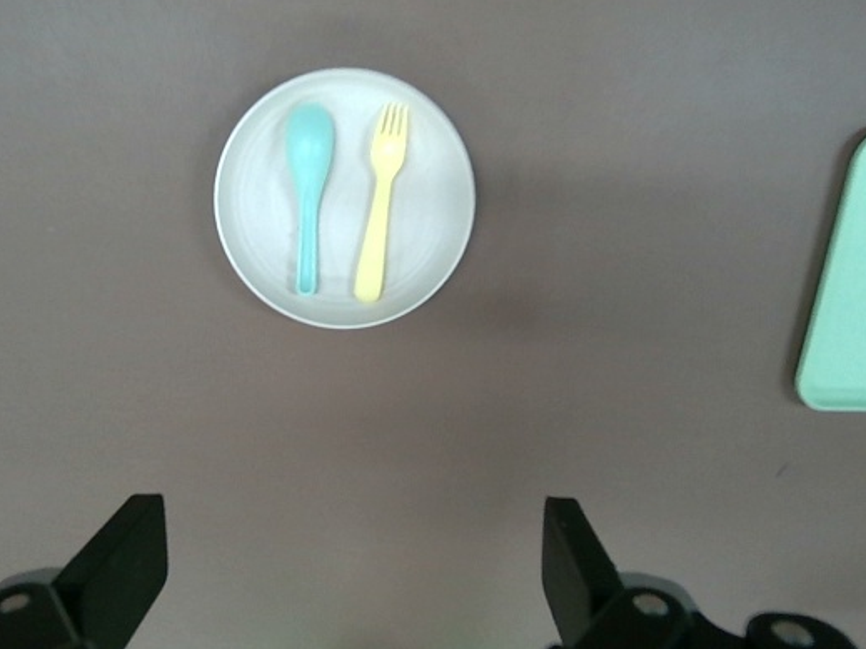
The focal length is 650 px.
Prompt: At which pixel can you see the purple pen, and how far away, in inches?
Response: I can't answer that: there isn't a purple pen in the photo.

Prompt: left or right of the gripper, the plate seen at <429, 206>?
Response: right

